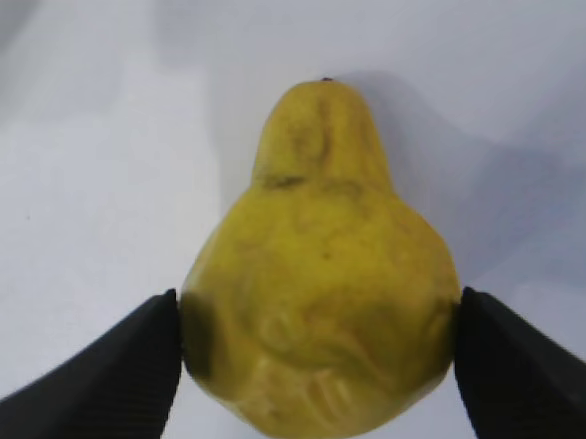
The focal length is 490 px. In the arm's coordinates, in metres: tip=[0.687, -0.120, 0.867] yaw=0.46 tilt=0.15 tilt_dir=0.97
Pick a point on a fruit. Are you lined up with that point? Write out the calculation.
Fruit: at (320, 291)
Going straight down, the gripper lands at: (317, 324)
Error right in the image ≈ -0.001 m
Error up in the image ≈ 0.018 m
Image right, in the arm's axes = (cos(yaw), sin(yaw)) = (cos(0.46), sin(0.46)) = (0.896, 0.444)
Image up, in the arm's axes = (-sin(yaw), cos(yaw)) = (-0.444, 0.896)
Move = error right × image right + error up × image up = -0.001 × (0.896, 0.444) + 0.018 × (-0.444, 0.896) = (-0.009, 0.016) m
New position = tip + move = (0.687, -0.120) + (-0.009, 0.016) = (0.678, -0.104) m
Distance to move = √((-0.009)² + 0.016²) = 0.018 m
Lined up (within 0.02 m)? 0.018 < 0.02, so yes
